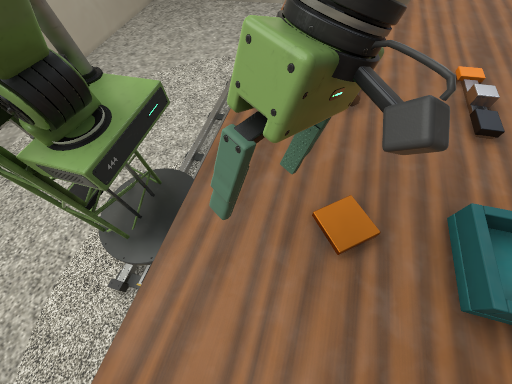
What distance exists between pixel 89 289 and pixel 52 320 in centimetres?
18.9

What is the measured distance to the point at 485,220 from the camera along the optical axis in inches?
11.94

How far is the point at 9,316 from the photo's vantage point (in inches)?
42.85

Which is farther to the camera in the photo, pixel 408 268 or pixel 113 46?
pixel 113 46

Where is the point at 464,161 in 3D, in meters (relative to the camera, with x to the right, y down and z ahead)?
(0.390, -0.057, 0.417)

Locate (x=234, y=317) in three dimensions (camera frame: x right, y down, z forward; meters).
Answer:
(-0.030, 0.174, 0.308)

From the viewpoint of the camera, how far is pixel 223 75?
6.623ft

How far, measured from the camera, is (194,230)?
1.242 ft

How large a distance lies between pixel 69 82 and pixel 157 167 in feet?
3.533

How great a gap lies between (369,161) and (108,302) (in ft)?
4.268

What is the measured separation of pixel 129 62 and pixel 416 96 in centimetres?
260.5

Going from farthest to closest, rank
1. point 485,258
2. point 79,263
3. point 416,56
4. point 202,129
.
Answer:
point 202,129 > point 79,263 > point 485,258 > point 416,56

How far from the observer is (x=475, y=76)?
1.681 ft

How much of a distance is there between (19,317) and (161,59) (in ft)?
7.394

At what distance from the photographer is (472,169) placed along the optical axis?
40.7cm

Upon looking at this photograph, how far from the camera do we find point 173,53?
2269 millimetres

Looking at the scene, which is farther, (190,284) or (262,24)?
(190,284)

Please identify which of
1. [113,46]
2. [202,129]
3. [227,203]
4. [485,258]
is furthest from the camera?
[113,46]

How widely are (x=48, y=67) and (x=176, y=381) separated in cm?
60.4

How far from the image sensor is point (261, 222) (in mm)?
379

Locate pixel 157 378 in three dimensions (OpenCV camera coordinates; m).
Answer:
(-0.123, 0.234, 0.279)

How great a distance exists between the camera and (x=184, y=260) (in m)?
0.353

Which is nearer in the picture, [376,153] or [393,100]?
[393,100]
